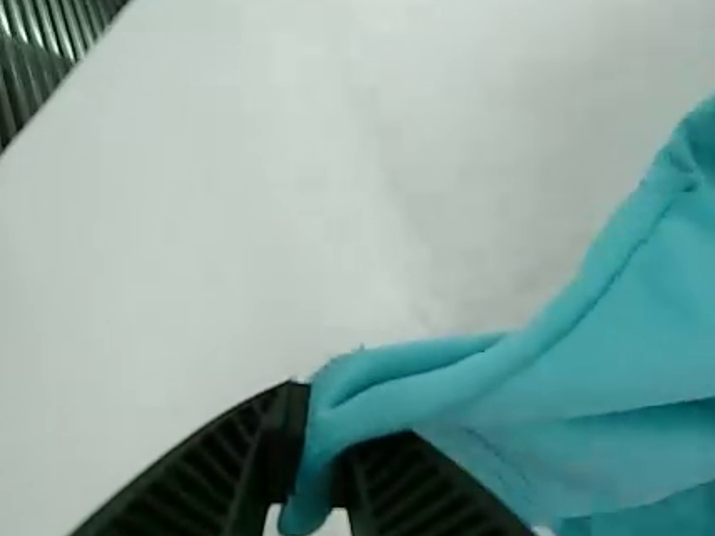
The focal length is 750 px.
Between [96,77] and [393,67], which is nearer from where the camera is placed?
[393,67]

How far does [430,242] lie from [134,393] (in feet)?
0.683

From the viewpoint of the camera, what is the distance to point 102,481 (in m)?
0.442

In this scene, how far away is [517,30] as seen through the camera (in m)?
0.336

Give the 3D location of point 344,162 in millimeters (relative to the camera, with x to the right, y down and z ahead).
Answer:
(-6, -52, 378)

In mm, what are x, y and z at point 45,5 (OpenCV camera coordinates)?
(-432, -363, 1063)

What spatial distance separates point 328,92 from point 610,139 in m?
0.149

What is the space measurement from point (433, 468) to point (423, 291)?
0.768ft

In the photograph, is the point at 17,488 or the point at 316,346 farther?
the point at 17,488

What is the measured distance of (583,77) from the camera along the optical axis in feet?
1.034

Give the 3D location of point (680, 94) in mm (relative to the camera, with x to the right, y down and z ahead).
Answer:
(123, -66, 292)

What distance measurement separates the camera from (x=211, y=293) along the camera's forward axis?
0.417m

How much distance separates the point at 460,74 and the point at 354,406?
259mm

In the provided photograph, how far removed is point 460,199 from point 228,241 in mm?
141

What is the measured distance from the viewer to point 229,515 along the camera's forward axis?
0.326ft

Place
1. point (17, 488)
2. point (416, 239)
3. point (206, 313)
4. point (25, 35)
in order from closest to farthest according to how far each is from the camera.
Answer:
point (416, 239) → point (206, 313) → point (17, 488) → point (25, 35)

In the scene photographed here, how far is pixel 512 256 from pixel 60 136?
34.5cm

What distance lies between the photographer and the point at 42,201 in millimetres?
522

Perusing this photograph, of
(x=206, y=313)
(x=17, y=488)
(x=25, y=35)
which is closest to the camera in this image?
(x=206, y=313)

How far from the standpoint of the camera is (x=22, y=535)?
47.7 centimetres

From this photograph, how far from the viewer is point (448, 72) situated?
352mm

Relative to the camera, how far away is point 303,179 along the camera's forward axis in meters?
0.391

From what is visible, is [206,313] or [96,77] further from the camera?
[96,77]
